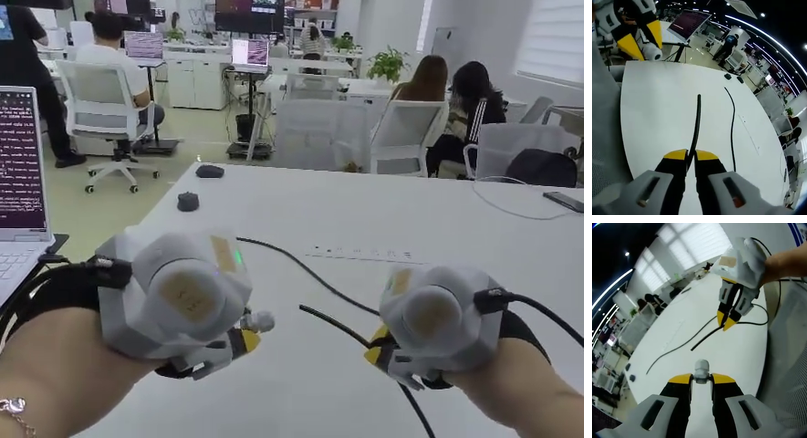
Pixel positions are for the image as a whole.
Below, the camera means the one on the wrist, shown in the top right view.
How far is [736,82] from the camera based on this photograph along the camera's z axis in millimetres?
857

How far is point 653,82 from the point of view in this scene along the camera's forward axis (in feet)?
1.202

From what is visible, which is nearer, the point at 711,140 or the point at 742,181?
the point at 742,181

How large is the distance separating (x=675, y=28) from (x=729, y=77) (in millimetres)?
592

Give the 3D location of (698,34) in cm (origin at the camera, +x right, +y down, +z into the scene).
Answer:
(0.4, -467.0, 471.0)

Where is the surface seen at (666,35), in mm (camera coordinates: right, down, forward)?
(-188, -442, 429)

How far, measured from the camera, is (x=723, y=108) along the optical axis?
488mm

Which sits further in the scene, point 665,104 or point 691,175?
point 665,104

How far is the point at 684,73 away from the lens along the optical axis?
0.512 metres

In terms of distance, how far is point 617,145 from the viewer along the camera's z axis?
177mm

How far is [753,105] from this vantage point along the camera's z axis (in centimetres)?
74.5

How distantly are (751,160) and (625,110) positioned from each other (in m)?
0.579

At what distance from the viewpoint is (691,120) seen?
34.8cm

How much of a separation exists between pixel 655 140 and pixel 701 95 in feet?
0.998

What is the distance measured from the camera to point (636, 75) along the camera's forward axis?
341 mm

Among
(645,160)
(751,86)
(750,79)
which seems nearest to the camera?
(645,160)

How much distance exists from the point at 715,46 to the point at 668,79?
13.383 feet

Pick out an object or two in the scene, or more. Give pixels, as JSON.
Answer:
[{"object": "cable", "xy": [696, 120]}]
